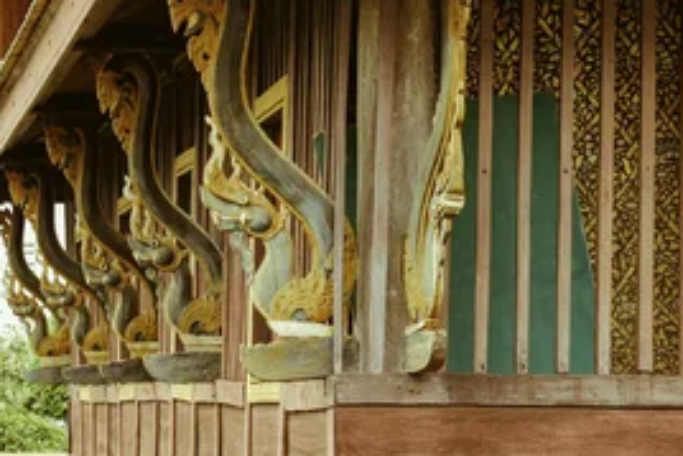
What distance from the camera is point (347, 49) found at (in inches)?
347

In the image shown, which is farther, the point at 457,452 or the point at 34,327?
the point at 34,327

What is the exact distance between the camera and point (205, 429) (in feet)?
36.8

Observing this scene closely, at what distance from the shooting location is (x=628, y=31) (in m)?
8.76

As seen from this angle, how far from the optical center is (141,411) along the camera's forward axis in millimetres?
13802

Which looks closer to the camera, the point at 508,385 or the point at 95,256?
the point at 508,385

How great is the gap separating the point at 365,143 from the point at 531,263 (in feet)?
2.22

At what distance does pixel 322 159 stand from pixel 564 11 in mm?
1262

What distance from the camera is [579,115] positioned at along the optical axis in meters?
8.66

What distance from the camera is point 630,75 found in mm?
8730

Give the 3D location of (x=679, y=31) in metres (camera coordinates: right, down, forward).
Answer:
(1.01, -0.58, 8.80)

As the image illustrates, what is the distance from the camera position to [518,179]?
8532 millimetres

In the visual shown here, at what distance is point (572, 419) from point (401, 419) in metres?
0.52

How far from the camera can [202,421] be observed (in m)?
11.3

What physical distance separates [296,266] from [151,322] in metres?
4.45

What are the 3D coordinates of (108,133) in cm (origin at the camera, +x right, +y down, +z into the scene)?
(-116, -47, 1458)

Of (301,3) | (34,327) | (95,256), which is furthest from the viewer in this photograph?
(34,327)

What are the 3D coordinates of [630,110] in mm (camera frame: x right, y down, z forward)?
(855, -346, 8711)

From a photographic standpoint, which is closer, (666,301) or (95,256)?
(666,301)

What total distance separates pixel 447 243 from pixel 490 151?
1.53ft

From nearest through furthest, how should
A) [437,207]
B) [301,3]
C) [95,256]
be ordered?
[437,207]
[301,3]
[95,256]

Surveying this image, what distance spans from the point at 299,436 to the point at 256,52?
2.42 metres

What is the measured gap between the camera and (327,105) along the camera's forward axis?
30.5 feet
